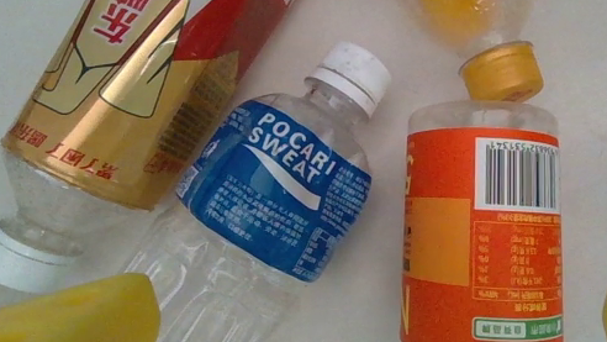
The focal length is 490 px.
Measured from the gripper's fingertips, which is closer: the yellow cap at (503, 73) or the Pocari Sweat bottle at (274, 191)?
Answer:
the Pocari Sweat bottle
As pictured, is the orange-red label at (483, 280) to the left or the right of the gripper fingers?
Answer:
right
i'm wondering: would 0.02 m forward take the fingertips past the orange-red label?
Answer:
no
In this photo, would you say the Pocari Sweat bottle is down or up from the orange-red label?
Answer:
up
